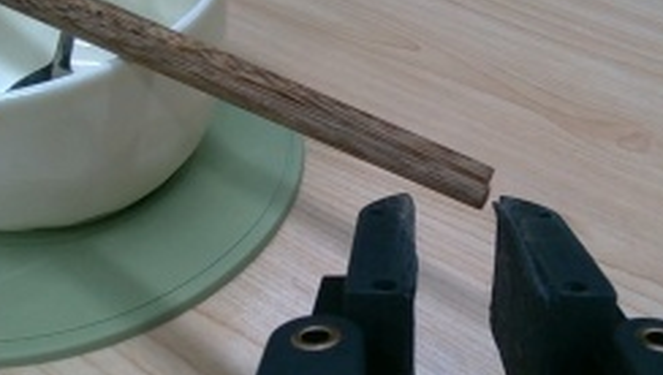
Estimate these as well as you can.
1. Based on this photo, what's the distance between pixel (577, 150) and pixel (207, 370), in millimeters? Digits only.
155
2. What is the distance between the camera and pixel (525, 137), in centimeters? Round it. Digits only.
23
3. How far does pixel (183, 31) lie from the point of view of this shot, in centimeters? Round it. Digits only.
15
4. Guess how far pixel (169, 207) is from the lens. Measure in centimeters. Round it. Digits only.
20
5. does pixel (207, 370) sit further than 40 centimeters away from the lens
Nope
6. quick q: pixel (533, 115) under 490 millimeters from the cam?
Yep
